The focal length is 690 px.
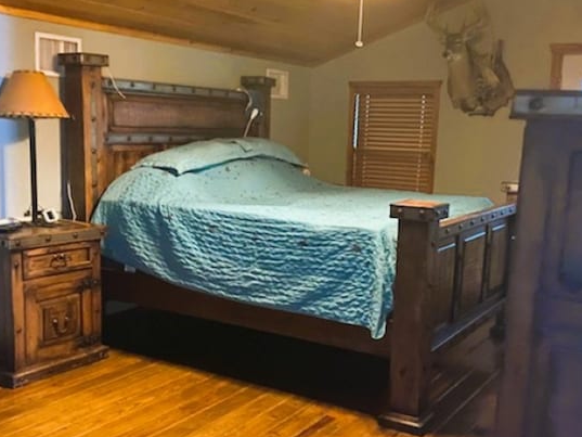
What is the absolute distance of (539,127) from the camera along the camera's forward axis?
141 cm

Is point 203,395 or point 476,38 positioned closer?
point 203,395

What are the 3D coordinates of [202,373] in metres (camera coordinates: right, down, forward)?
(-0.46, 0.80, 3.52)

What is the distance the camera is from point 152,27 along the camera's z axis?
426cm

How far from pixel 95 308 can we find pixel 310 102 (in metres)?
3.07

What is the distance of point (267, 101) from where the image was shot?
518 cm

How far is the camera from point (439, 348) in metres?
3.04

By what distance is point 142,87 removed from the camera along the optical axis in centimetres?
417

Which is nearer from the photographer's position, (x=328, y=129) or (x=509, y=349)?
(x=509, y=349)

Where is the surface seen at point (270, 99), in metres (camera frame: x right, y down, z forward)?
(-0.16, -0.92, 5.30)

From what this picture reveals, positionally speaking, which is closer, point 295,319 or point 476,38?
point 295,319

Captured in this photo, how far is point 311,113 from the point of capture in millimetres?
6019

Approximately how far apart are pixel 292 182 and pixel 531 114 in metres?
3.12

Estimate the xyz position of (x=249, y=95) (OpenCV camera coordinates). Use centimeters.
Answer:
(-30, -90, 508)

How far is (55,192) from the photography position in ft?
12.8

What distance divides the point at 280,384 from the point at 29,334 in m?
1.23

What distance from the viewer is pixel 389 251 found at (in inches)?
115

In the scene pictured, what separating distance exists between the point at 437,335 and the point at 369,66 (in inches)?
127

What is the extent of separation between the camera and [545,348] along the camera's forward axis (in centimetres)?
147

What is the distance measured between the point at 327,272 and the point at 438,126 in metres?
2.86

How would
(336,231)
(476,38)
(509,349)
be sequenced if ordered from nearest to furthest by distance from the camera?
(509,349)
(336,231)
(476,38)

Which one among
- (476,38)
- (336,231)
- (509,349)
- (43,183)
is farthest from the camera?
(476,38)

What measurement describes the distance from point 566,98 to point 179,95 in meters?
3.42
